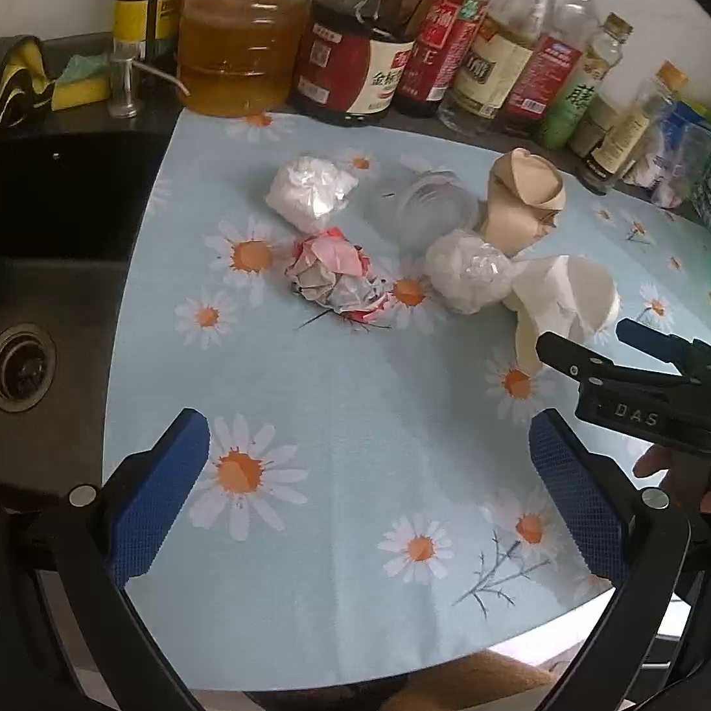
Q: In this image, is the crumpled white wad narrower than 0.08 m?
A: Yes.
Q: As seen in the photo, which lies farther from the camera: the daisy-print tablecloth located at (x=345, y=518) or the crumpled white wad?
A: The crumpled white wad.
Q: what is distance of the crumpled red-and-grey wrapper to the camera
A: 0.215 m.
